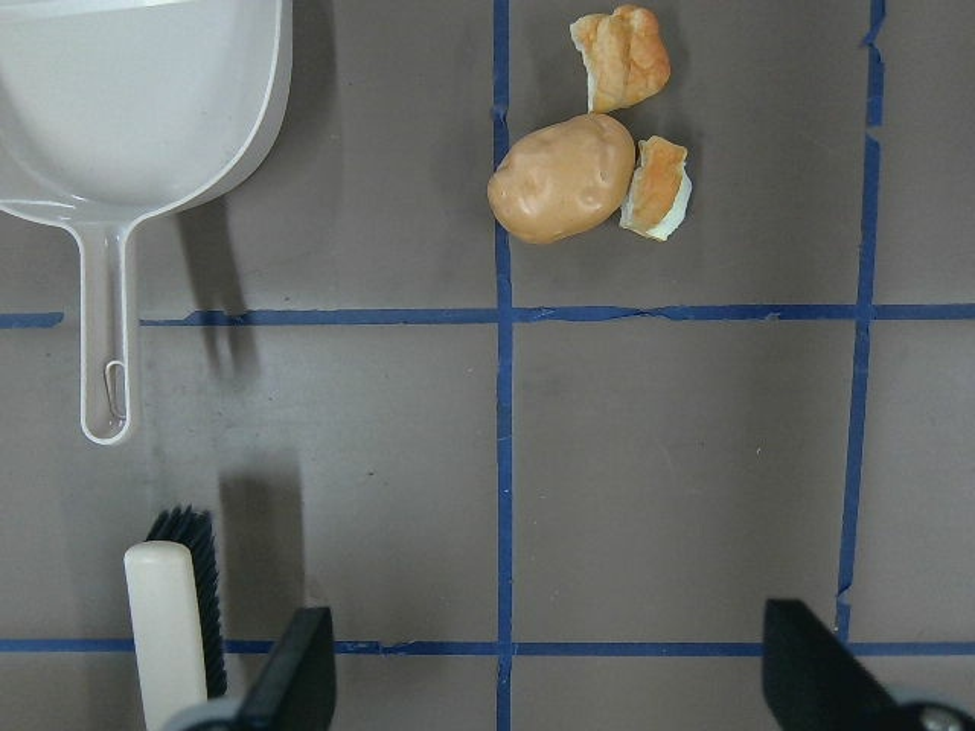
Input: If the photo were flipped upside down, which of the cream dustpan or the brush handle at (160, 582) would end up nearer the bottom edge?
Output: The cream dustpan.
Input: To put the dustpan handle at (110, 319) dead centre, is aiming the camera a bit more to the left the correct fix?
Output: Yes.
